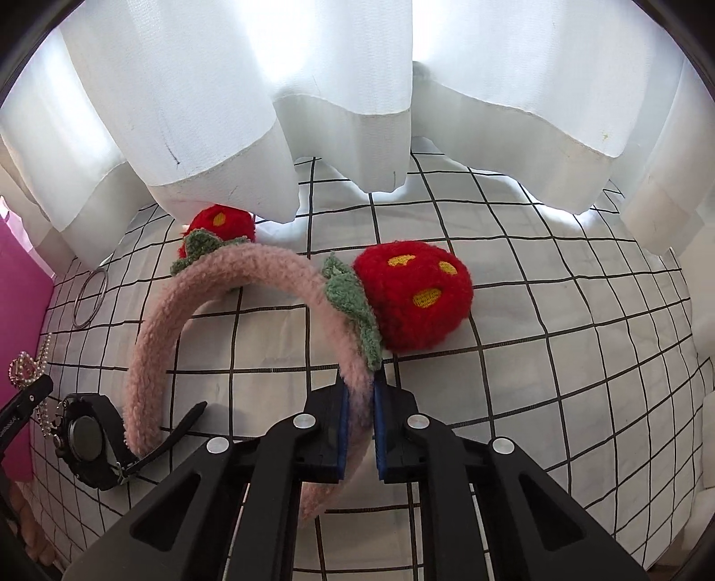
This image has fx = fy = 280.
Less than 70 mm between the lens and the surface at (422, 377)? Write 1 for yes and 0 for no. Answer: 0
Quick one: the surface at (392, 97) or the surface at (472, 130), which is farther out from the camera? Answer: The surface at (472, 130)
The surface at (199, 440) further away than the surface at (547, 123)? Write 1 for yes and 0 for no. Answer: 0
Depth estimate for the surface at (197, 253), please. Answer: About 144 mm
Can you tell how far the surface at (204, 432) is from the camera? Answer: About 134 mm
In three-dimensional space, how far apart are the surface at (204, 432) and the surface at (472, 130)? Answer: About 328 mm
